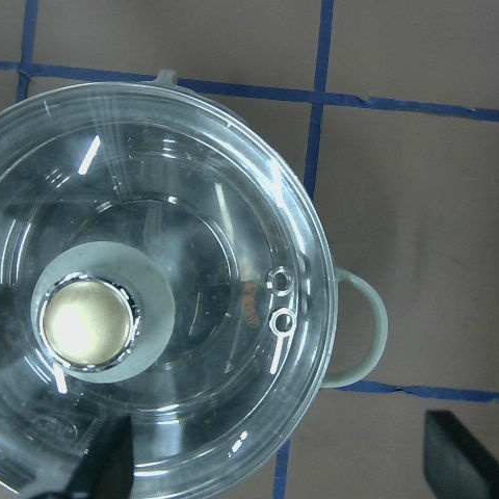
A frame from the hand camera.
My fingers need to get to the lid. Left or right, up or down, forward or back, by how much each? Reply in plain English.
The three-part move needed to put the fingertips on the lid is 73 millimetres left, 49 millimetres up and 83 millimetres forward.
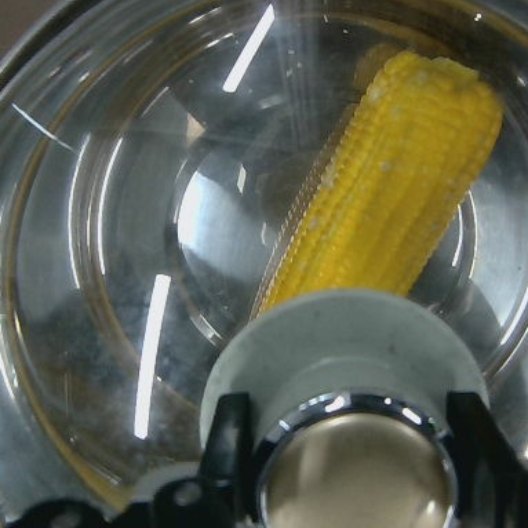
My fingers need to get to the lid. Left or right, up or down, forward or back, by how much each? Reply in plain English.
The three-part move needed to put the fingertips on the lid is 72 millimetres left, 71 millimetres up and 85 millimetres forward.
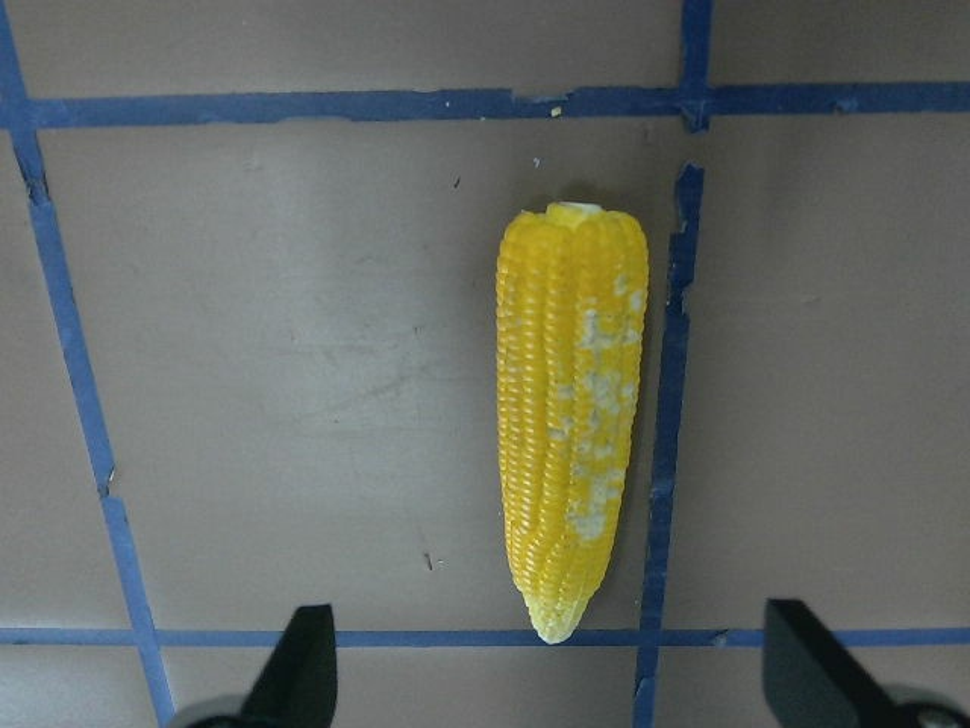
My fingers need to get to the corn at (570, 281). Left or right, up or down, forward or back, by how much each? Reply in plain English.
The three-part move needed to put the fingertips on the corn is 14 millimetres right, 78 millimetres up and 73 millimetres forward.
